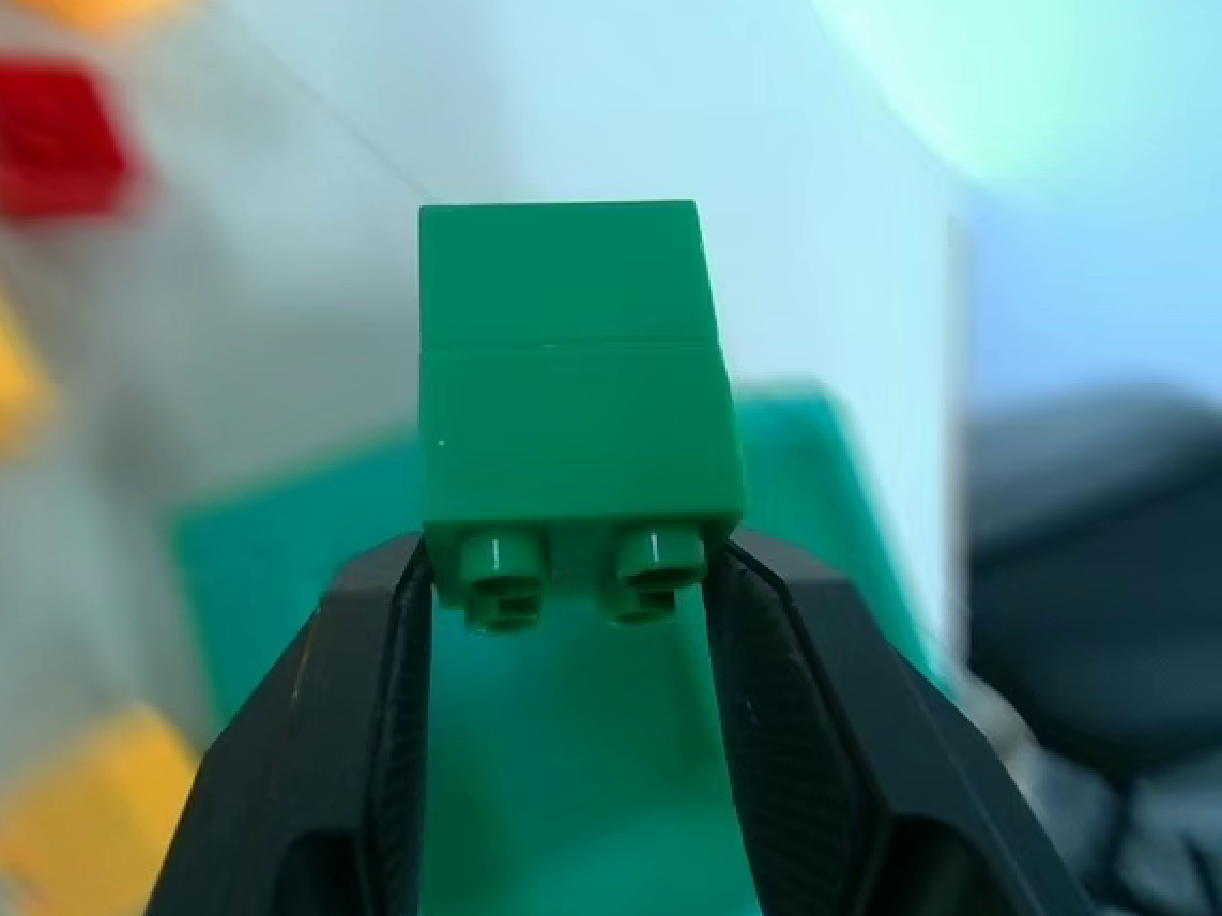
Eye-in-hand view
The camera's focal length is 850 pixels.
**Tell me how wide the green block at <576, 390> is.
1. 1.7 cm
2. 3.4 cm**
2. 3.4 cm

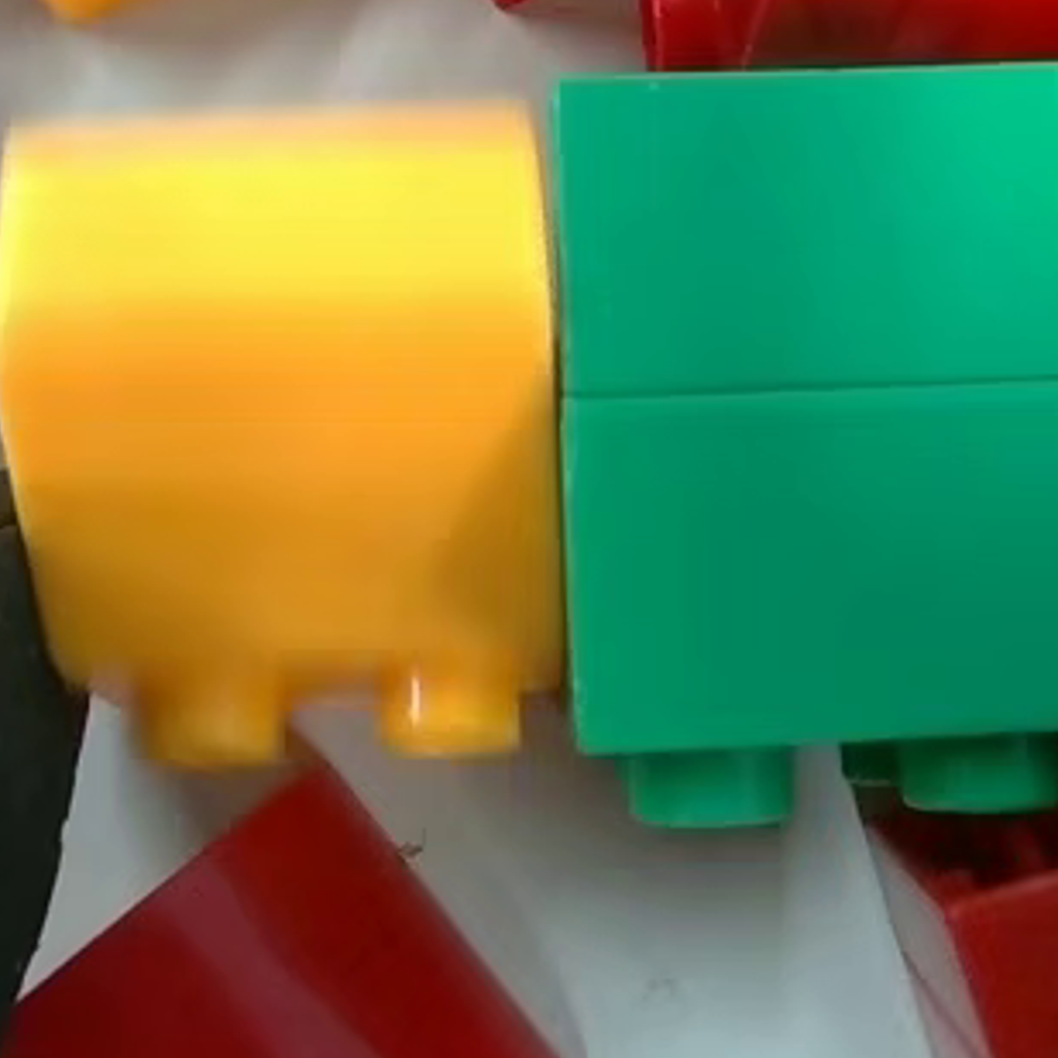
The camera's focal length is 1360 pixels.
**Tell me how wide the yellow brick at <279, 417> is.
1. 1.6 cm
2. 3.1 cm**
2. 3.1 cm

